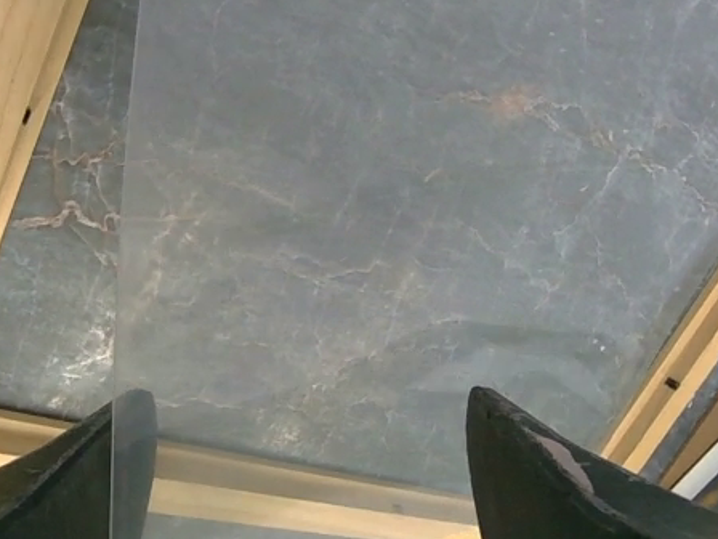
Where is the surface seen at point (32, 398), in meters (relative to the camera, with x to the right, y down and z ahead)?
(-0.106, 0.042, 0.217)

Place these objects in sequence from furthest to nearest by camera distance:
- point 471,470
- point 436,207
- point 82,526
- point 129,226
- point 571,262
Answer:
point 571,262 → point 436,207 → point 129,226 → point 471,470 → point 82,526

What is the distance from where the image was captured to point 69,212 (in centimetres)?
20.0

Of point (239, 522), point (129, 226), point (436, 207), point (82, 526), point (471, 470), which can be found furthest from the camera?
point (239, 522)

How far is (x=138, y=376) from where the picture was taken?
230 millimetres

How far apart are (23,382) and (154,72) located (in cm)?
10.5

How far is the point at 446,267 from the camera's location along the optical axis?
0.268 metres

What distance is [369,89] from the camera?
0.225m

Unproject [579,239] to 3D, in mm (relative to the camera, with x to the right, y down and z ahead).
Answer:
(90, -12, 291)

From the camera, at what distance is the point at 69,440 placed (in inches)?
4.17

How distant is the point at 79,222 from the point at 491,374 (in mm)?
182

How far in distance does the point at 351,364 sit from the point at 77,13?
0.502ft

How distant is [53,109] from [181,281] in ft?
0.213

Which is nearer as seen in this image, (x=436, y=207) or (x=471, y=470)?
(x=471, y=470)

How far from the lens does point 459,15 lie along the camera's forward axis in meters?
0.229

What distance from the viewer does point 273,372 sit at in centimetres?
25.3

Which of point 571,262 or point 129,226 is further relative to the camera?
point 571,262

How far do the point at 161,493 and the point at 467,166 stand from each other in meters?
0.166

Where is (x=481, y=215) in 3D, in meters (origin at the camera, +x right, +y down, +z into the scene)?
(0.045, -0.020, 0.265)

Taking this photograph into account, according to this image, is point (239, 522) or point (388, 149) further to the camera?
point (239, 522)

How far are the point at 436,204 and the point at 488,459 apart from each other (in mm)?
138

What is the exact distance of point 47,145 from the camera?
18.9 centimetres

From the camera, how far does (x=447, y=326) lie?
280 millimetres
